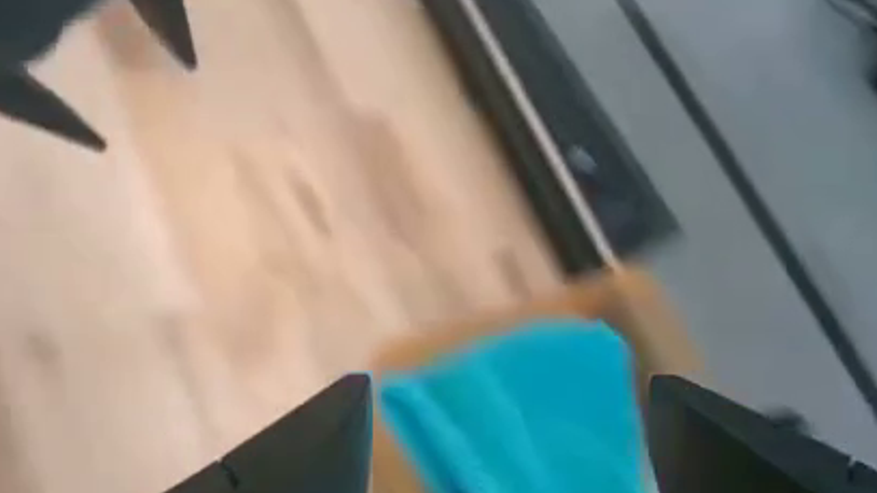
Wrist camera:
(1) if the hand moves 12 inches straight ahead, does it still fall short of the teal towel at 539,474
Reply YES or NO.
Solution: NO
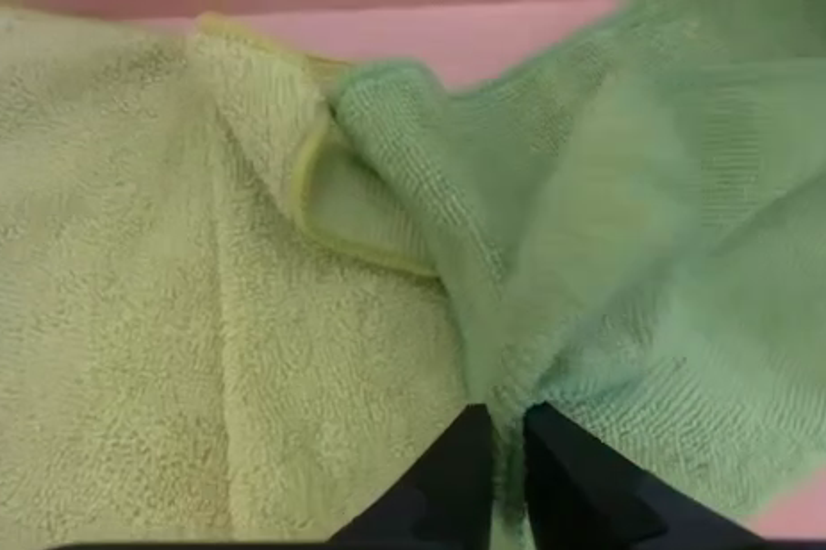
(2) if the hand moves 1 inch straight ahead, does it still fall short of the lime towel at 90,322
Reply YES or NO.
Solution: YES
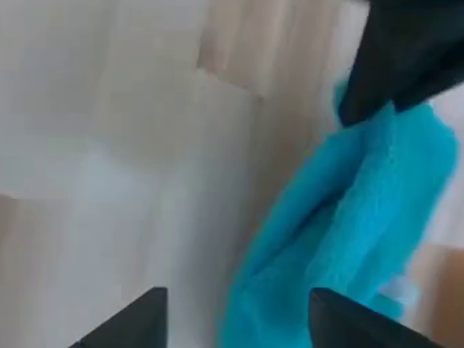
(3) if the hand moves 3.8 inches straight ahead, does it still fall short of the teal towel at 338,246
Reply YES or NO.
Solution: NO
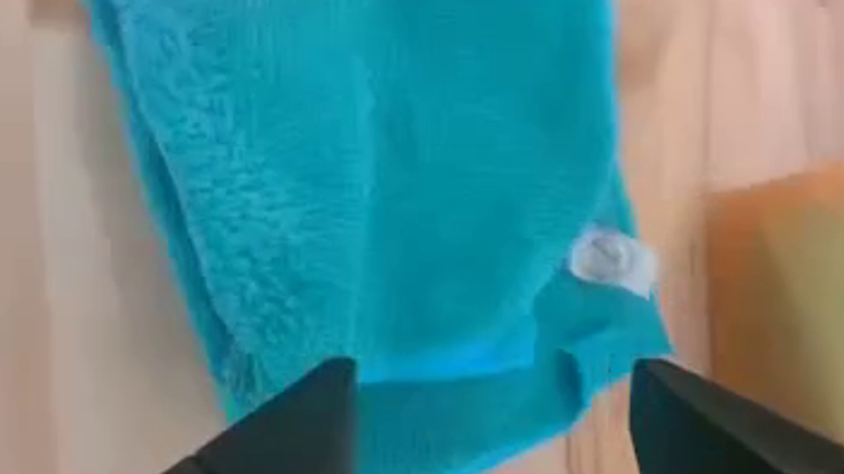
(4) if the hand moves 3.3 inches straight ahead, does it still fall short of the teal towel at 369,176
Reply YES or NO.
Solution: YES
